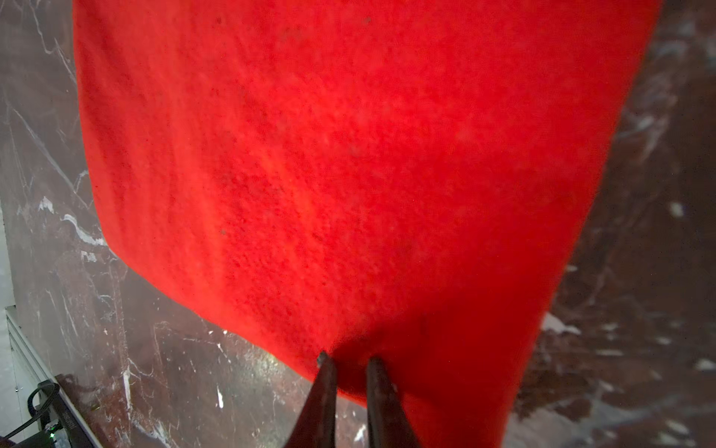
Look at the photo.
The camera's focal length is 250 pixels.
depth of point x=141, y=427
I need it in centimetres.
It's roughly 22 centimetres from the lens.
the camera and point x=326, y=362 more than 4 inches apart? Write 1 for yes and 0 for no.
0
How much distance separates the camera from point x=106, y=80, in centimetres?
The camera is 15 centimetres from point x=106, y=80.
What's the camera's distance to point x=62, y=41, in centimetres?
20 centimetres.
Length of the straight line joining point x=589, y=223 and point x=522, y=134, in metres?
approx 0.03 metres
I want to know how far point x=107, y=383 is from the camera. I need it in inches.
About 10 inches.
